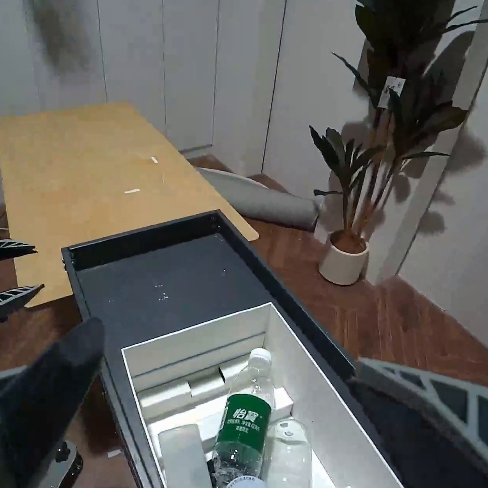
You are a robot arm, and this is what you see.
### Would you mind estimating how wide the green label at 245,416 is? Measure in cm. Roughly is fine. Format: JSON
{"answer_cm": 6}

